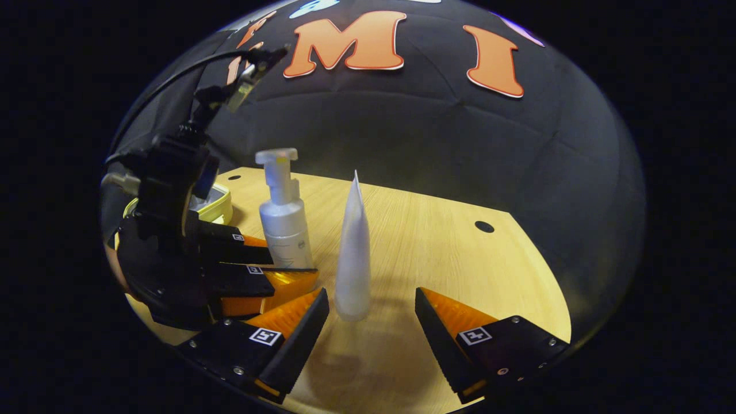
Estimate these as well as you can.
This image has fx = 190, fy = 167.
Seen from the camera, of the surface at x=319, y=163 and the surface at x=425, y=214 the further one is the surface at x=319, y=163.
Of the surface at x=505, y=299 and the surface at x=364, y=93, the one in front from the camera's view is the surface at x=505, y=299.
The surface at x=440, y=264 and the surface at x=319, y=163 sit about 490 millimetres from each other.
Looking at the surface at x=421, y=135 and the surface at x=440, y=264, the one further back is the surface at x=421, y=135.
The surface at x=474, y=270 is at a depth of 268 millimetres.
